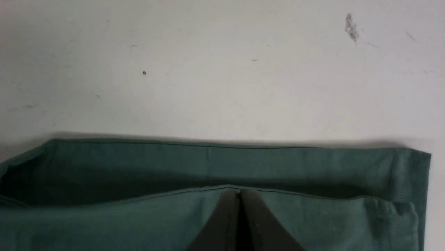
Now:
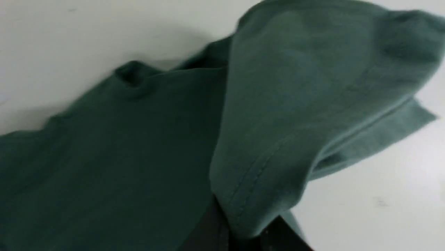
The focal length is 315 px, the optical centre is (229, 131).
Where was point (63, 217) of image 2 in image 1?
out of view
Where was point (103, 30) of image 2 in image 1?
[154, 108]
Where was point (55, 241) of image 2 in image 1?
out of view
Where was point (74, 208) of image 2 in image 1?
out of view
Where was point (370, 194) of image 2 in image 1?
out of view
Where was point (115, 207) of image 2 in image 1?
out of view
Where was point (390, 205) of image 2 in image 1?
out of view
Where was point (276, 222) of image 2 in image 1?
on the gripper
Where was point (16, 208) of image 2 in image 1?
out of view
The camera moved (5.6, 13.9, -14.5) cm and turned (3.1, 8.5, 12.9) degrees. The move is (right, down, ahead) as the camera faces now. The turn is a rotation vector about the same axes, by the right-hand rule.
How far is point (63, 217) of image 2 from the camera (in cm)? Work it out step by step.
Same point in image 1: out of view, so can't triangulate
Estimated depth ≈ 32.8 cm
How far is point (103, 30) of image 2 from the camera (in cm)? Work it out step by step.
Same point in image 1: (154, 108)
Lens distortion: small
Without the rotation = (154, 108) rotated by (-3.1, -8.5, -12.9) degrees = (101, 148)
Parallax in y = 148 - 30 = 118 px
Pixels from centre = 148 - 131 = 17 px
Depth = (focal length · move down - pixels from centre · move ahead) / parallax = (315 · 13.9 - 17 · (-14.5)) / 118 = (4378.5 - (-246.5)) / 118 = 4625 / 118 = 39.2 cm
